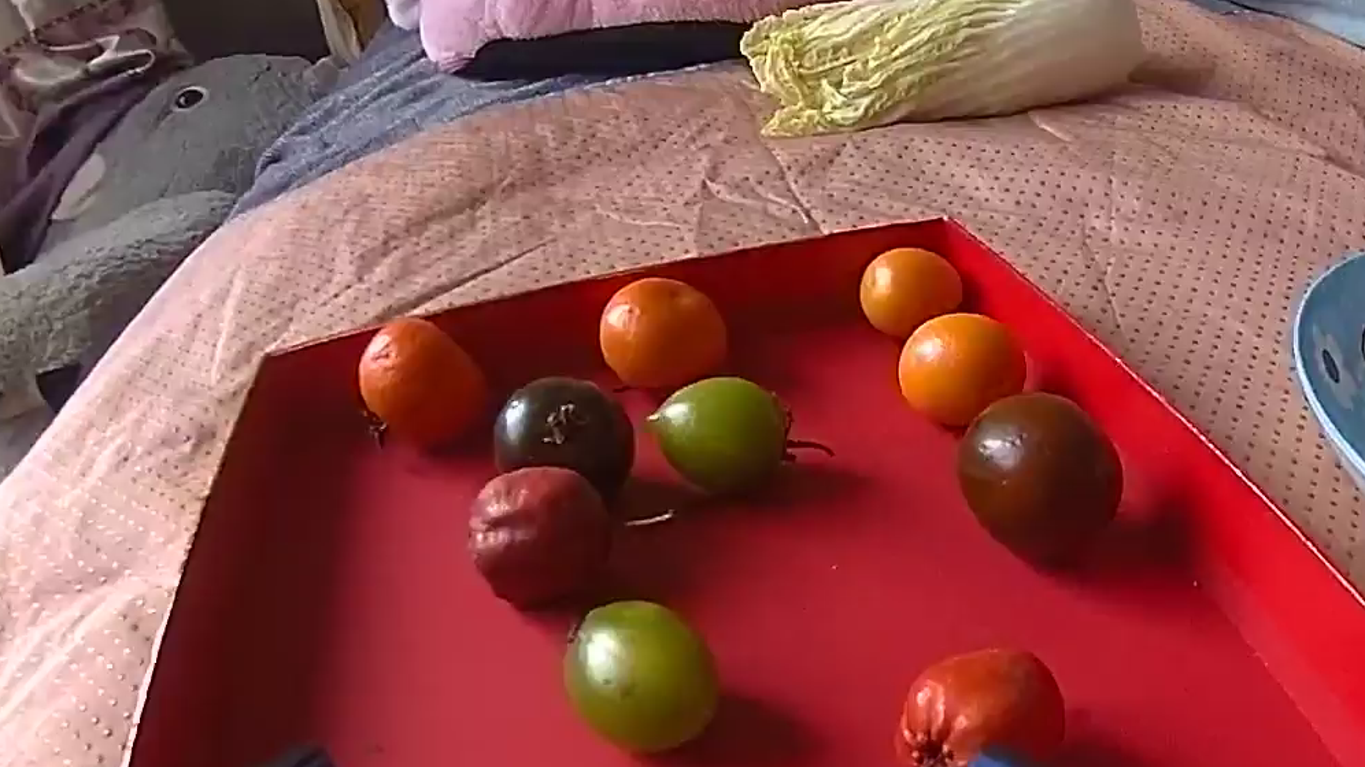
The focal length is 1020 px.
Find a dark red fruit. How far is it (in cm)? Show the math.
Position in the image: (536, 522)
Edges: (469, 536), (610, 536)
Apparent span = 610 - 469 = 141 px
Real span: about 3.4 cm
Distance from the camera = focal length * real span / apparent span = 1020 * 3.4 / 141 = 24.6 cm
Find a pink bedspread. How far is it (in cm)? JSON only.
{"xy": [1183, 206], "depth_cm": 35.6}
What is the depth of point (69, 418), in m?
0.379
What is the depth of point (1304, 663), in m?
0.182
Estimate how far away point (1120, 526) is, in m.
0.237
